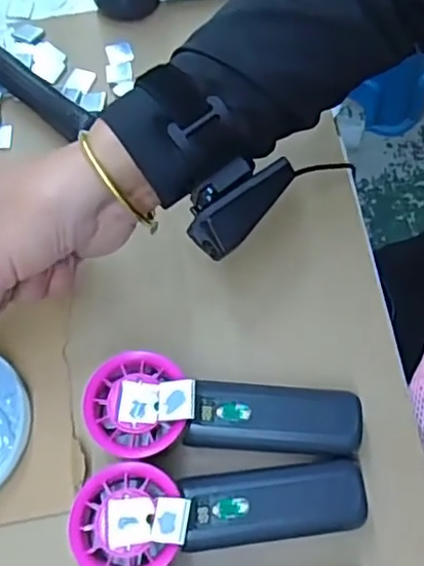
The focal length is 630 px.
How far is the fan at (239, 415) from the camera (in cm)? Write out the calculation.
Edges: (83, 404), (360, 404)
Real size ≈ 16.0 cm
Size in pixels = 360 - 83 = 277 px
Distance = focal length × real size / size in pixels = 630 × 16.0 / 277 = 36.4 cm
